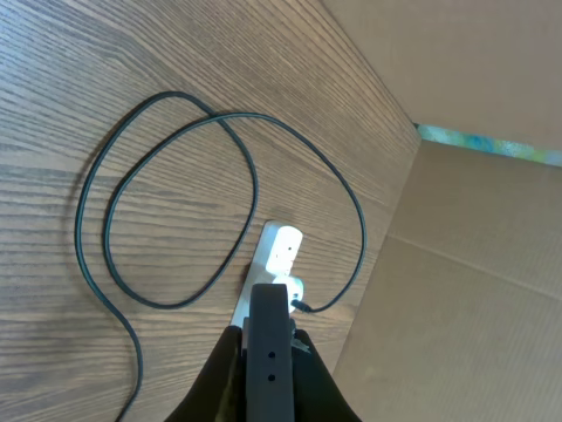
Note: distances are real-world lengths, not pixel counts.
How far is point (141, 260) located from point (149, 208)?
0.166 ft

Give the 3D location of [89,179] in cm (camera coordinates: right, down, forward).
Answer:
(-14.1, -2.3, 27.6)

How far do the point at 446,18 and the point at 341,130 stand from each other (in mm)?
195

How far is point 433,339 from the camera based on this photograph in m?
0.715

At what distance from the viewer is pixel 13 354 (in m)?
0.282

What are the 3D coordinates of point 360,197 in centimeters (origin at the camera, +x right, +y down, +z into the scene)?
(13.5, -2.3, 65.6)

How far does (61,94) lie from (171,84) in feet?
0.292

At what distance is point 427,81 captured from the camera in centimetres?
54.1

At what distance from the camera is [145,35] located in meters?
0.288

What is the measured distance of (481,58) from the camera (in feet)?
1.440

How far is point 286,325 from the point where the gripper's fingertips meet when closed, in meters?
0.014

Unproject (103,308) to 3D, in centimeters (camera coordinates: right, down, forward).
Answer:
(-15.7, 8.6, 33.1)

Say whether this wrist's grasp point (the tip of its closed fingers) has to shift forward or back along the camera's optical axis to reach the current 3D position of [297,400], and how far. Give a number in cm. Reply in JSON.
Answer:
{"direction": "back", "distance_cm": 3.2}

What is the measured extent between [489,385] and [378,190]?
38.3 centimetres

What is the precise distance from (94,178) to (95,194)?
0.013m

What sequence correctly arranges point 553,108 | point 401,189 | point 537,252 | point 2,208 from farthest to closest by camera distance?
point 401,189 → point 537,252 → point 553,108 → point 2,208

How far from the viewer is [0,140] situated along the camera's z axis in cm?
23.6

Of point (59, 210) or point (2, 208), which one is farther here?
point (59, 210)

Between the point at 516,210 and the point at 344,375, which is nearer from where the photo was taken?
the point at 516,210

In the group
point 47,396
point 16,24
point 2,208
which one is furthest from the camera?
point 47,396

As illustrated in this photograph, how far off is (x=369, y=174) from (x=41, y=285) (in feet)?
1.692

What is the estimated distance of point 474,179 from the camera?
727 mm

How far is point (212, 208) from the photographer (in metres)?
0.396

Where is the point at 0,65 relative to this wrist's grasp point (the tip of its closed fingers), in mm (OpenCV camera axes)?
(-167, -122, 130)

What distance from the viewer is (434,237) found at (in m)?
0.749

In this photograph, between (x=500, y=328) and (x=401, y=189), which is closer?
(x=500, y=328)

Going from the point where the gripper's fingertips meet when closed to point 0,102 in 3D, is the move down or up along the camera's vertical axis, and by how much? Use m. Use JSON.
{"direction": "up", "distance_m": 0.101}
